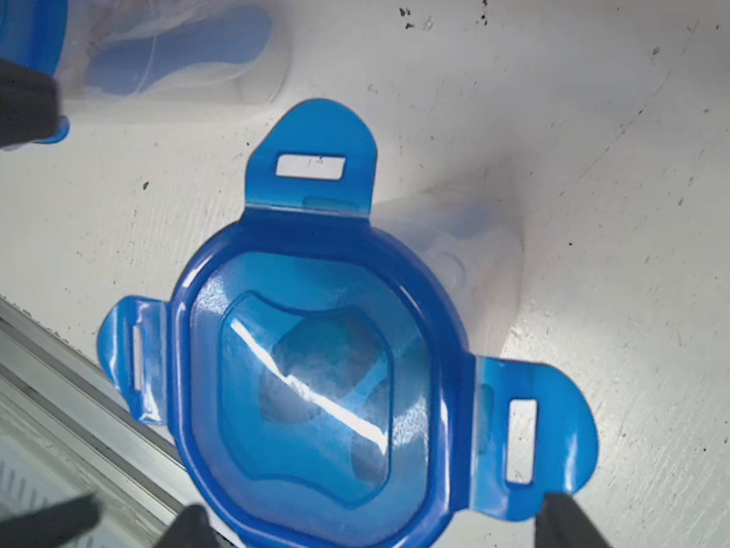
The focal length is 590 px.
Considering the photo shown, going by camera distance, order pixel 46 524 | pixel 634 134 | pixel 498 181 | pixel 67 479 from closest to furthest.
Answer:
pixel 46 524
pixel 634 134
pixel 498 181
pixel 67 479

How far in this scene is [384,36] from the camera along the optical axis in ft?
0.86

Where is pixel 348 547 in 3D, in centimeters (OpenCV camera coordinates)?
(-0.4, 6.0, 14.9)

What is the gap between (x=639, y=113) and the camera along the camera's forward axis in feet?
0.76

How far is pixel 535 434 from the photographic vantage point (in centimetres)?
13.2

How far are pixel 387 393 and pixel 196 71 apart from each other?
15.0 cm

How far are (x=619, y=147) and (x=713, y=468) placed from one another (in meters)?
0.12

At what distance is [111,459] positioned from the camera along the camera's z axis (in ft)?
1.22

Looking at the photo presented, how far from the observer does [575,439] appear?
12.9 cm

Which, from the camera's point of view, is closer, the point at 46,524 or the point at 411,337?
the point at 46,524

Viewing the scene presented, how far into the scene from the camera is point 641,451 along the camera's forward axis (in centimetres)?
25.8

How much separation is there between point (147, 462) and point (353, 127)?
0.961 feet

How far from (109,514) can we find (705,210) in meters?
0.36

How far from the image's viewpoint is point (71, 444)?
1.260 feet

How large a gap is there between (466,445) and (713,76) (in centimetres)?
17.4

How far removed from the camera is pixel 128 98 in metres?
0.20

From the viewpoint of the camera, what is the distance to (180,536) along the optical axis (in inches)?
3.36

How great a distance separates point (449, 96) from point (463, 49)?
20mm

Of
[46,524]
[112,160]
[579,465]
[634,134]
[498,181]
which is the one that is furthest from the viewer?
[112,160]

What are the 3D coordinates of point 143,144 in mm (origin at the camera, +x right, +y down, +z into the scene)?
(-125, -69, 323)

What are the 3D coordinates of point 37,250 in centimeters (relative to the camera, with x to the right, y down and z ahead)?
(-20.9, -1.5, 36.8)

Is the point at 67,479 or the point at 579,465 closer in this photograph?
the point at 579,465

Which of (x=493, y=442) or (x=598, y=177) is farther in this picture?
(x=598, y=177)
